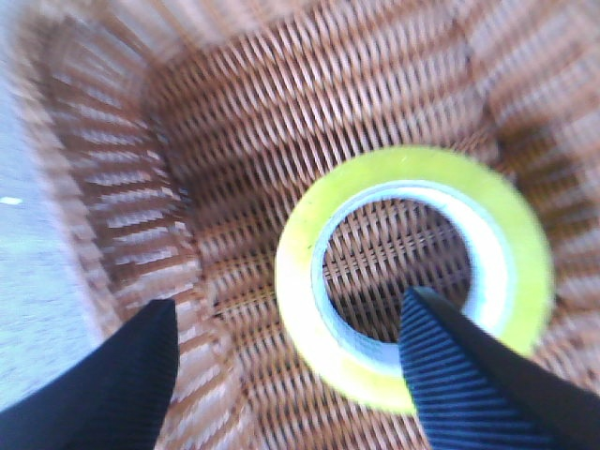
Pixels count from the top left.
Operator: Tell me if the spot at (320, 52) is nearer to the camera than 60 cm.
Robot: Yes
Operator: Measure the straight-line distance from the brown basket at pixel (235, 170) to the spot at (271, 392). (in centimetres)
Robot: 12.2 cm
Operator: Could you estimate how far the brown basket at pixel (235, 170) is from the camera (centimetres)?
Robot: 25.5 cm
